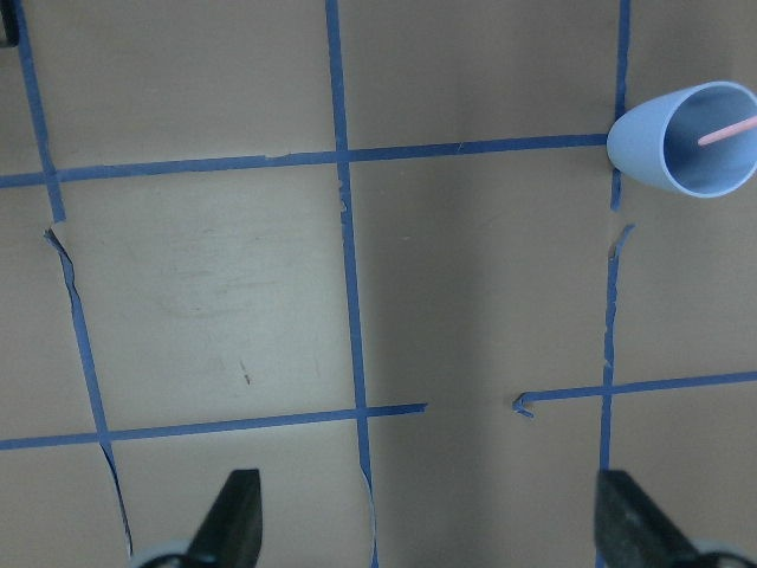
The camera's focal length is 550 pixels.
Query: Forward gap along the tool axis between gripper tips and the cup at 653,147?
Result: 0.242 meters
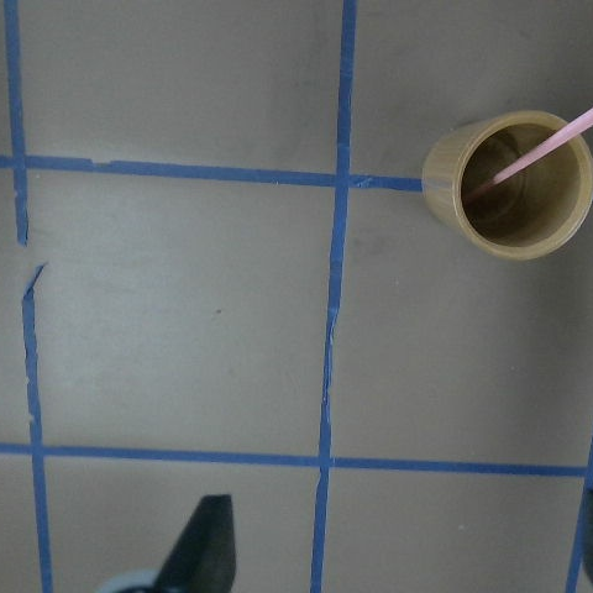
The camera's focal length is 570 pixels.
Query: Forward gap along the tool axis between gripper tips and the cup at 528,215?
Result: 0.252 meters
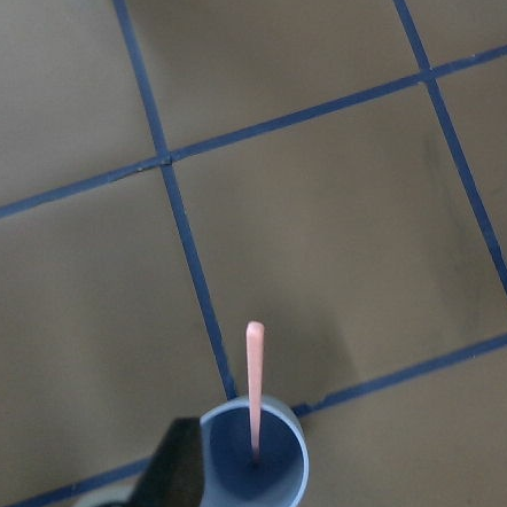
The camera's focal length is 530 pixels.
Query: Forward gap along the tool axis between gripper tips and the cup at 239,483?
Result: 0.209 meters
